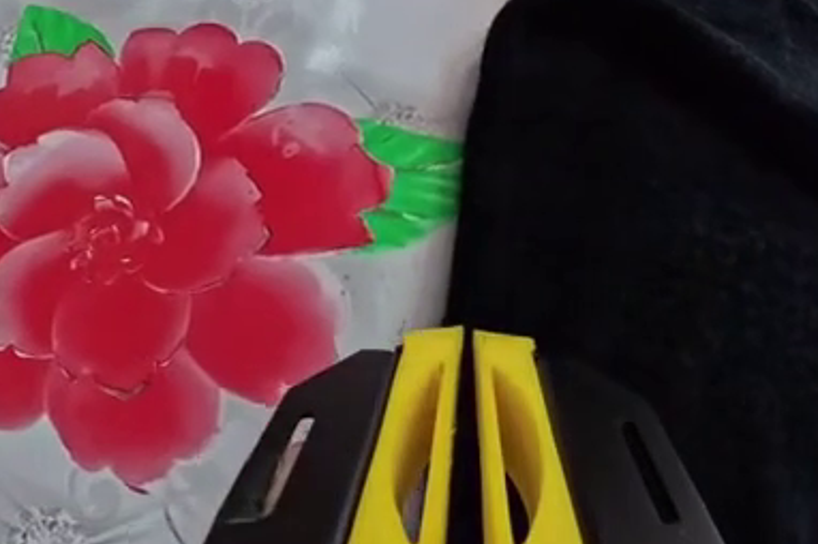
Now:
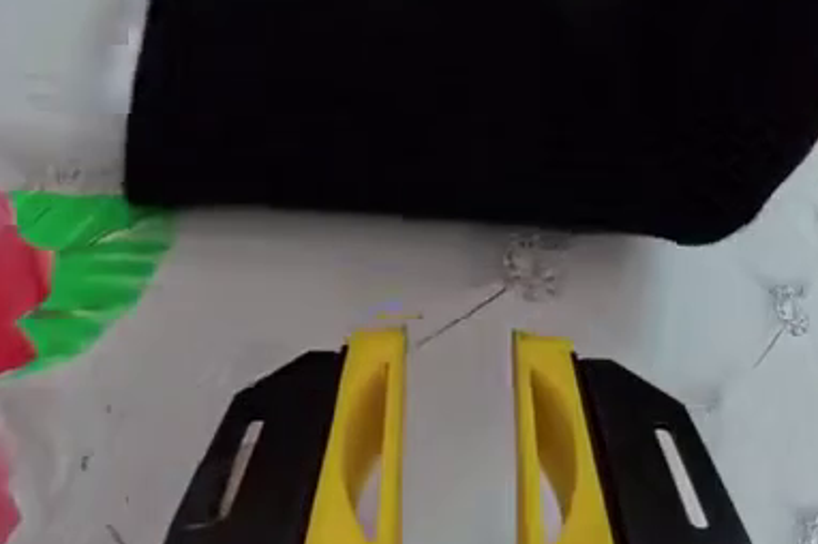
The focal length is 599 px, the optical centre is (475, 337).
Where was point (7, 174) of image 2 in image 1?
[357, 104]
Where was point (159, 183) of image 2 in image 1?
[488, 136]
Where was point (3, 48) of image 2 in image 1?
[344, 10]
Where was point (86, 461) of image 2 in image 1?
[403, 329]
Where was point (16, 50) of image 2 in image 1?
[355, 14]
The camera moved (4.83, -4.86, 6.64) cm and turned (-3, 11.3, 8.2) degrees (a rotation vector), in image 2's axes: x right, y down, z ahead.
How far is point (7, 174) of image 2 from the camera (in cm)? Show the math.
Same point in image 1: (357, 104)
Lens distortion: too large to triangulate
Depth by eye ≈ 17.5 cm
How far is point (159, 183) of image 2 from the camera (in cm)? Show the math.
Same point in image 1: (488, 136)
Lens distortion: too large to triangulate
Depth by eye ≈ 19.6 cm
